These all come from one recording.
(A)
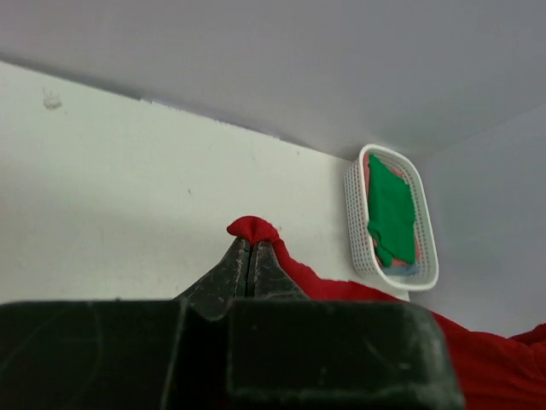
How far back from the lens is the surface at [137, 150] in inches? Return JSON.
{"answer_in": 23.9}
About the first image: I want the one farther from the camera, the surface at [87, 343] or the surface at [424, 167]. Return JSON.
{"answer": "surface at [424, 167]"}
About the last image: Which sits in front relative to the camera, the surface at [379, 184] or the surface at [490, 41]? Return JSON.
{"answer": "surface at [490, 41]"}
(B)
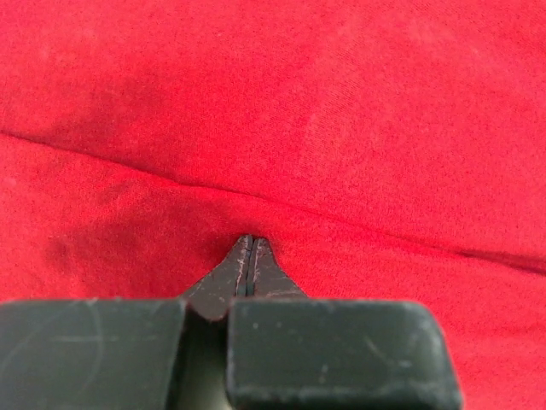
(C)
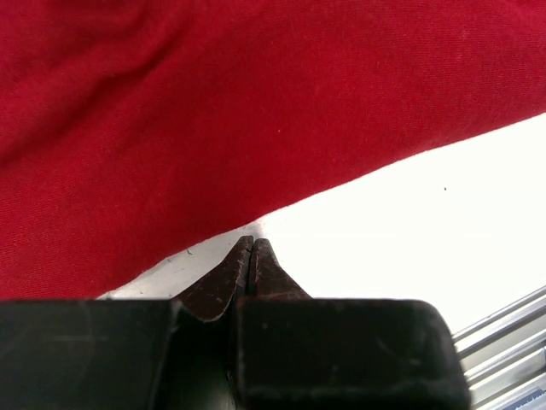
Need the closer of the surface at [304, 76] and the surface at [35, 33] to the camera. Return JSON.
{"answer": "surface at [35, 33]"}
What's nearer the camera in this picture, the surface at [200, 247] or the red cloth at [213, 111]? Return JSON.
{"answer": "red cloth at [213, 111]"}
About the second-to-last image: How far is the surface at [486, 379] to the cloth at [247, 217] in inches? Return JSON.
{"answer_in": 4.8}
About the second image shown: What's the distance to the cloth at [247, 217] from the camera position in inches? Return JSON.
{"answer_in": 5.3}
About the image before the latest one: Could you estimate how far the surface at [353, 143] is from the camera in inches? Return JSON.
{"answer_in": 5.3}
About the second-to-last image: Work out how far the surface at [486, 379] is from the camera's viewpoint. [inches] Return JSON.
{"answer_in": 5.5}
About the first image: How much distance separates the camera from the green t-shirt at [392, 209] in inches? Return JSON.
{"answer_in": 32.9}
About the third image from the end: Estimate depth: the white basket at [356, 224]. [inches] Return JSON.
{"answer_in": 30.9}
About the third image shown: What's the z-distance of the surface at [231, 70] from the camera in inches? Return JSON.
{"answer_in": 5.0}
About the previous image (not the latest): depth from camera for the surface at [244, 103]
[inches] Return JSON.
{"answer_in": 5.4}
